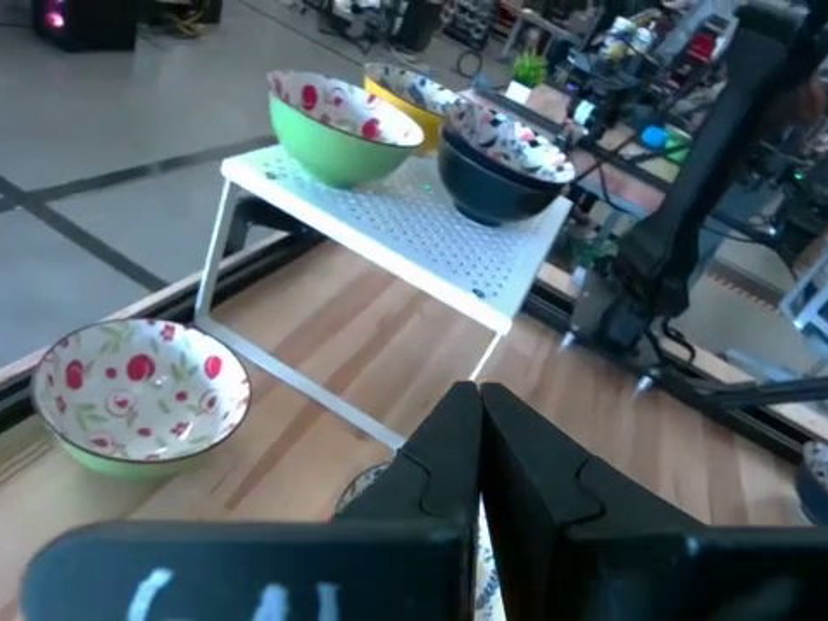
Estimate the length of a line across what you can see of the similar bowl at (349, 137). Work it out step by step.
True size: about 9.5 cm
Opposite edges: (270, 103), (400, 162)
Size in the image = sqrt((400 - 270)^2 + (162 - 103)^2) = 143 px
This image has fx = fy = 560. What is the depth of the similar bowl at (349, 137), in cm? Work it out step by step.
Distance from the camera = focal length * true size / size in the image = 560 * 9.5 / 143 = 37.2 cm
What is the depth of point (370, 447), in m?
0.44
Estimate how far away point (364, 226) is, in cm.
39.4
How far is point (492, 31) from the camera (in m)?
3.74
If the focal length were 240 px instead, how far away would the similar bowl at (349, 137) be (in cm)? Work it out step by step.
Distance from the camera = focal length * true size / size in the image = 240 * 9.5 / 143 = 15.9 cm
